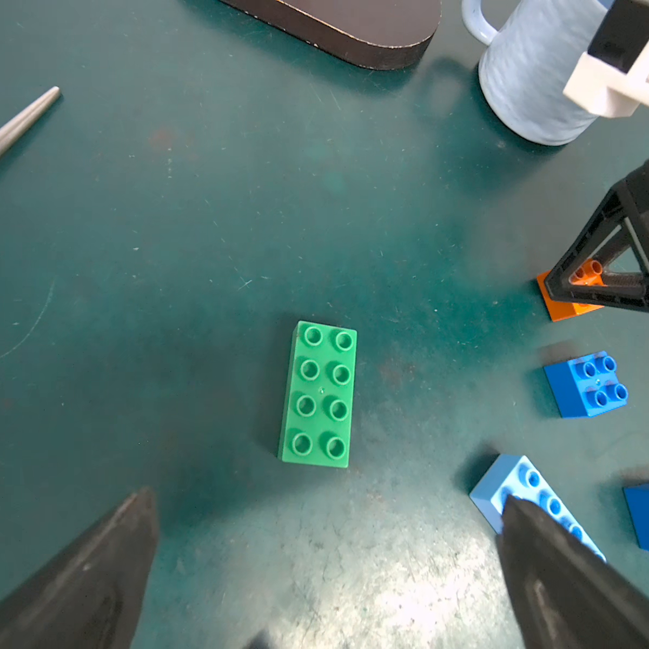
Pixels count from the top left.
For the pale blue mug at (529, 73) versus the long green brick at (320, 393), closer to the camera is the long green brick.
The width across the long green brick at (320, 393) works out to 0.033m.
